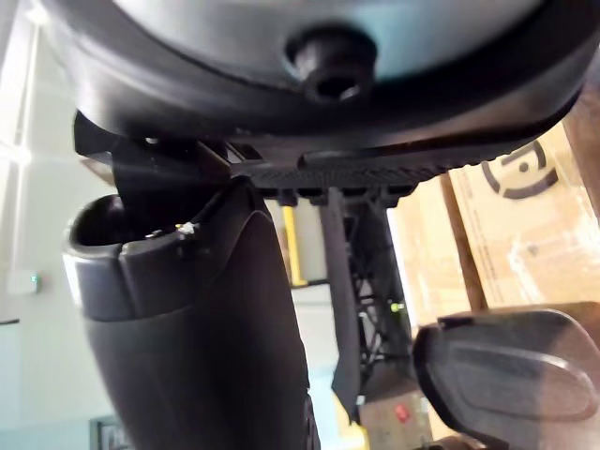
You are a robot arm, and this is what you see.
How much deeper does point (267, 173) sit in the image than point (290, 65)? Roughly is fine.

approx. 0.03 meters

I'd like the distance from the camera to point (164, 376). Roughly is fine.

approx. 0.06 meters

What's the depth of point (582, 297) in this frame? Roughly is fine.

approx. 0.21 meters

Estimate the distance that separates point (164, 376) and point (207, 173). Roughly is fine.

approx. 0.04 meters

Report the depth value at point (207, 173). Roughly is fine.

approx. 0.06 meters

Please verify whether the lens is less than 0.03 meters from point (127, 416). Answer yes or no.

no

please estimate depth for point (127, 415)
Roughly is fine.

approx. 0.06 meters

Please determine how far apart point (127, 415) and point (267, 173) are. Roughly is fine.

approx. 0.07 meters

